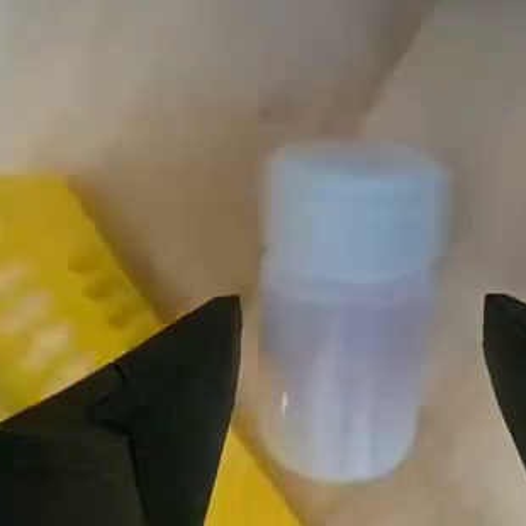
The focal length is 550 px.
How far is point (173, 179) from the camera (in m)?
0.120
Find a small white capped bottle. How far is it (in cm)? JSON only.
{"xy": [341, 348], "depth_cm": 11.6}
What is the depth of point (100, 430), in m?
0.058
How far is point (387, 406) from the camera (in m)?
0.123
